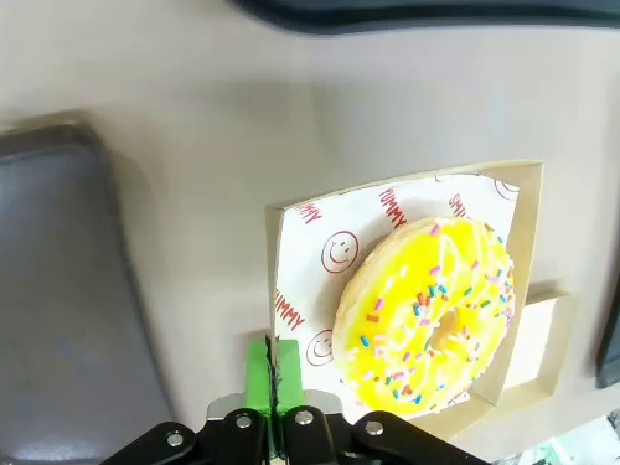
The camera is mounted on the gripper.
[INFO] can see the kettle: No
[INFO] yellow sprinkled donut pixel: x=429, y=311
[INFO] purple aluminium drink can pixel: Purple aluminium drink can not visible
